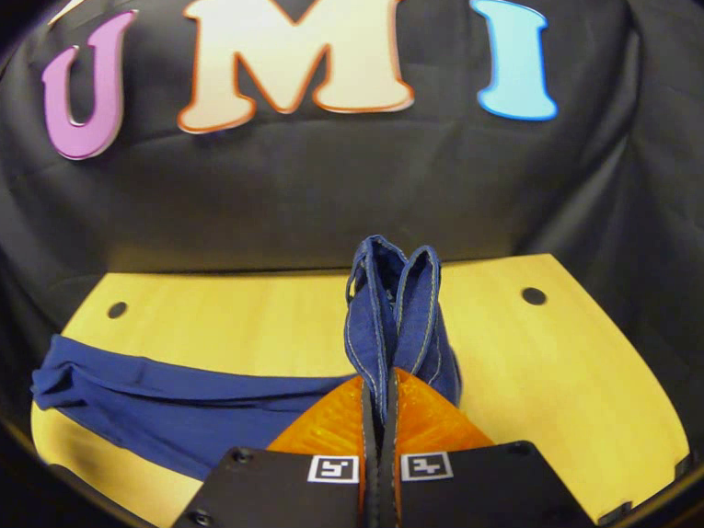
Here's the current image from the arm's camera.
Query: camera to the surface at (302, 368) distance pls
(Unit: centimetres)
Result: 41.6 centimetres
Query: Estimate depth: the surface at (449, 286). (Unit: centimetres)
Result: 57.1 centimetres
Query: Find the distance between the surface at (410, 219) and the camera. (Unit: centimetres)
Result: 54.6 centimetres
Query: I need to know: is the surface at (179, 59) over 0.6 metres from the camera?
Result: Nope
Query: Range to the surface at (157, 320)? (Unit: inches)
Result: 19.2 inches
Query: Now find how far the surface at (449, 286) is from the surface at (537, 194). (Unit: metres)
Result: 0.311 metres
